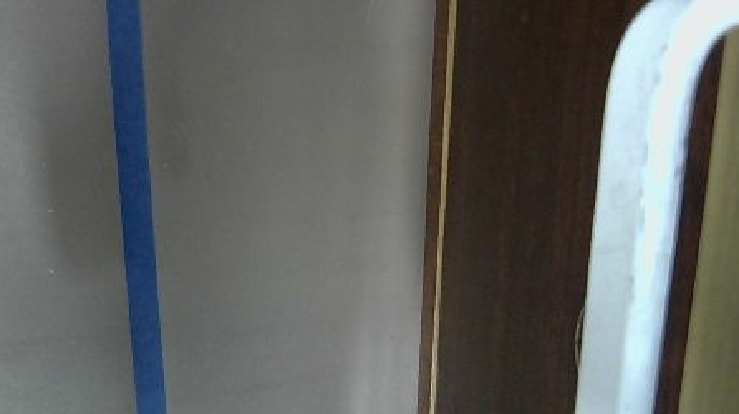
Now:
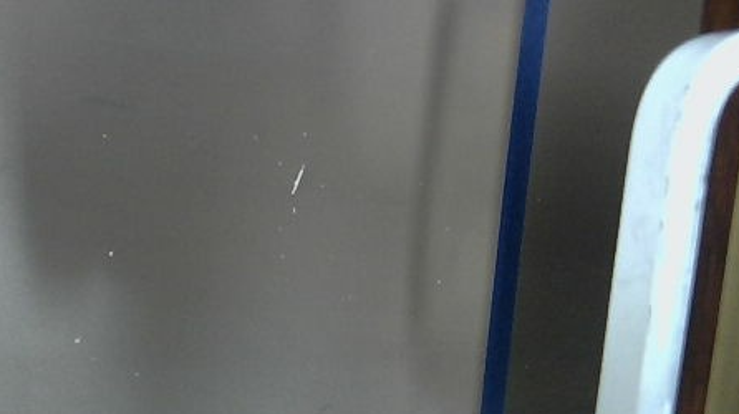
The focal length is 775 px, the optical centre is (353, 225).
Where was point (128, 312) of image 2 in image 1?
out of view
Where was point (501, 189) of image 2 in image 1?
[113, 158]
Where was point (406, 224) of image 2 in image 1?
out of view
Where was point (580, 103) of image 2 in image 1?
[201, 50]
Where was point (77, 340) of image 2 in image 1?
out of view
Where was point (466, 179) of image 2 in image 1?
[64, 151]
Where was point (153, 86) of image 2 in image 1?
out of view
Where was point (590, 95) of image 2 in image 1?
[213, 39]
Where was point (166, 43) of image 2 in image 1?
out of view
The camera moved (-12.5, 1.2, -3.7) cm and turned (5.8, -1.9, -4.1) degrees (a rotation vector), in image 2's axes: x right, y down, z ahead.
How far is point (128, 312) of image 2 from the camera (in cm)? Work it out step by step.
Match in image 1: out of view, so can't triangulate
Estimated depth ≈ 26.0 cm
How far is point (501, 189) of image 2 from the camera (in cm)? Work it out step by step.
Match in image 1: (113, 158)
Lens distortion: small
Without the rotation = (113, 158) rotated by (-5.8, 1.9, 4.1) degrees = (144, 221)
Parallax in x = 144 − 501 = -357 px
Pixels from centre = 144 − 353 = -209 px
Depth = (focal length × move right − pixels from centre × move ahead) / parallax = (775 × (-12.5) − (-209) × (-3.7)) / (-357) = (-9687.5 − 773.3) / (-357) = -10460.8 / (-357) = 29.3 cm
